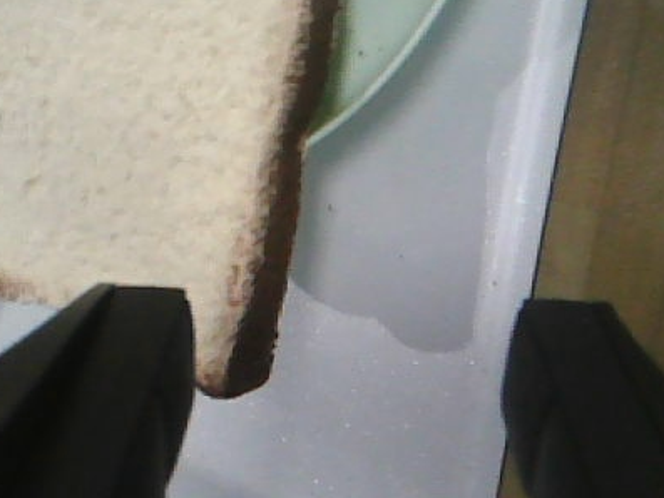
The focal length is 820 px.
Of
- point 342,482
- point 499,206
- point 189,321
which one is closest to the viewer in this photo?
point 189,321

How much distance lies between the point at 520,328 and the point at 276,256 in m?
0.071

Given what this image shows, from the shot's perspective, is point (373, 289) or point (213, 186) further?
point (373, 289)

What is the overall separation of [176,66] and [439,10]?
0.059 m

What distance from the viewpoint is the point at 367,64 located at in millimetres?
191

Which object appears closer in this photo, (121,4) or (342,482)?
(121,4)

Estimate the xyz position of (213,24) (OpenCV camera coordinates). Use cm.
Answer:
(-2.5, -4.7, 17.0)

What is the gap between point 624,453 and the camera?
84 mm

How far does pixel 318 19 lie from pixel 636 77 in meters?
0.835

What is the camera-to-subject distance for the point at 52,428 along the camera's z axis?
0.288ft

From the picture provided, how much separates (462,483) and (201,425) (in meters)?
0.075

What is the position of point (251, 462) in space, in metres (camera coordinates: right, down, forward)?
(-0.021, 0.057, 0.228)

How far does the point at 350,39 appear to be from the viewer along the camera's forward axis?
193mm

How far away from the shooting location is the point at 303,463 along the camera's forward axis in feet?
0.725

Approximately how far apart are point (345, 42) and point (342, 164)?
0.100 feet

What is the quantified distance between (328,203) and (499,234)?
4.4 cm

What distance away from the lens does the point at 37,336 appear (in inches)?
3.83

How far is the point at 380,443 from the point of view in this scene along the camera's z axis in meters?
0.210

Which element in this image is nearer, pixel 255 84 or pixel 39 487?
pixel 39 487

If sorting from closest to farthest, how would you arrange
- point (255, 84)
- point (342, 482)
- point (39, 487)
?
point (39, 487)
point (255, 84)
point (342, 482)

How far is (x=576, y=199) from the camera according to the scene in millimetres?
953

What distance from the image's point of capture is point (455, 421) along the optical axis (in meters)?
0.200

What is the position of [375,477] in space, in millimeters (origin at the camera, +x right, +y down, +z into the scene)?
(11, 56, 212)
